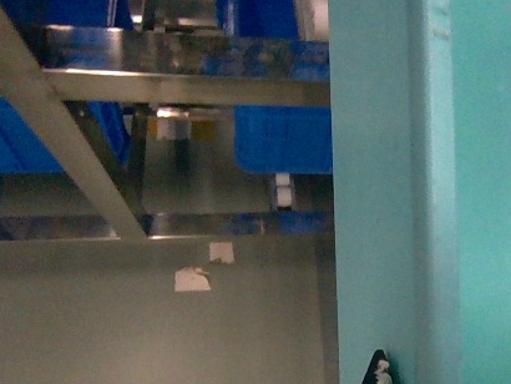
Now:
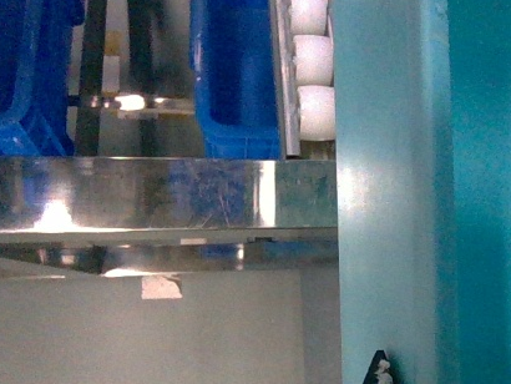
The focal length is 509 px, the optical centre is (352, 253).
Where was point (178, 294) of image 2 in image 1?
[208, 287]
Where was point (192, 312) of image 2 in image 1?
[220, 307]
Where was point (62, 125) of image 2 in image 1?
[120, 121]
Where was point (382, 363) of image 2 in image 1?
on the gripper
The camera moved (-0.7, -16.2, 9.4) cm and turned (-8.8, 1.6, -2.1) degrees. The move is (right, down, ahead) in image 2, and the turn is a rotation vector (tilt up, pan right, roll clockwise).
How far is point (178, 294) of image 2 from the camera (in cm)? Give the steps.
Match in image 1: (208, 287)
Lens distortion: small
With the camera's turn undone = (208, 287) rotated by (8.8, -1.6, 2.1) degrees = (192, 203)
Disparity in y = 203 - 294 = -91 px
Pixels from centre = 203 - 253 = -50 px
Depth = (focal length × move down - pixels from centre × move ahead) / disparity = (509 × (-16.2) - (-50) × 9.4) / (-91) = (-8245.8 - (-470)) / (-91) = -7775.8 / (-91) = 85.4 cm
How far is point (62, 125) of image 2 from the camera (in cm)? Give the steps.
Match in image 1: (120, 121)
Lens distortion: small
With the camera's turn undone = (120, 121) rotated by (8.8, -1.6, 2.1) degrees = (96, 21)
Disparity in y = 21 - 125 = -104 px
Pixels from centre = 21 - 253 = -232 px
Depth = (focal length × move down - pixels from centre × move ahead) / disparity = (509 × (-16.2) - (-232) × 9.4) / (-104) = (-8245.8 - (-2180.8)) / (-104) = -6065 / (-104) = 58.3 cm
